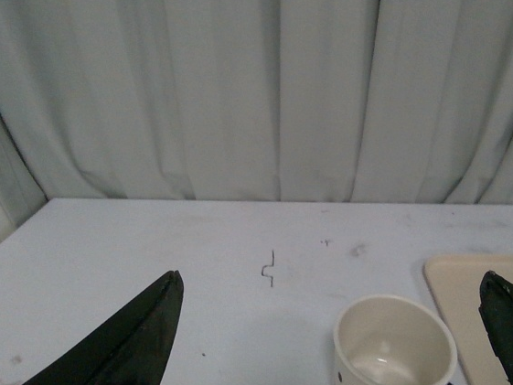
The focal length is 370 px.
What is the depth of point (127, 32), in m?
0.446
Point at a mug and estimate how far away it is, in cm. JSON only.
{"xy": [391, 361], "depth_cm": 36.1}
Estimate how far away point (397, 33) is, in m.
0.438
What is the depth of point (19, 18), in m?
0.444
